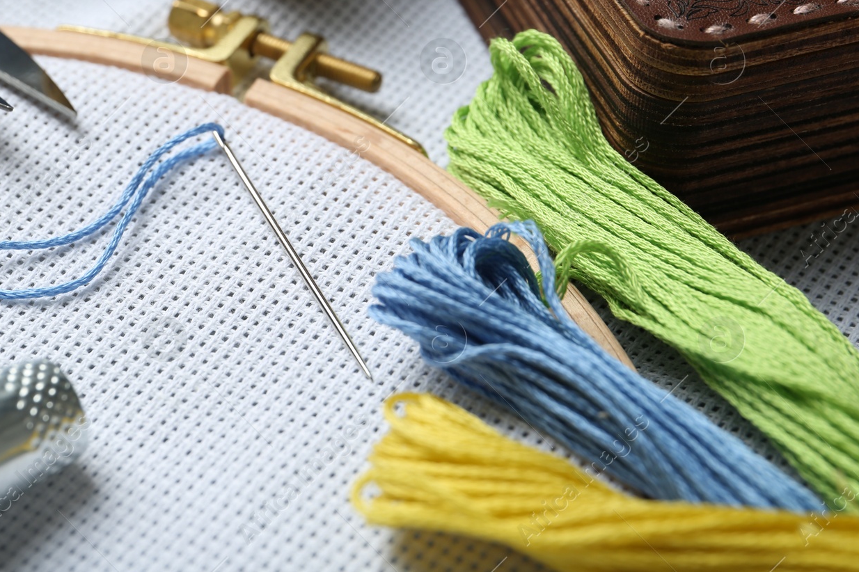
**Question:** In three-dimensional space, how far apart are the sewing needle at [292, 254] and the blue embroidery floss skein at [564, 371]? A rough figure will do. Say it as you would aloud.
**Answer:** Four centimetres.

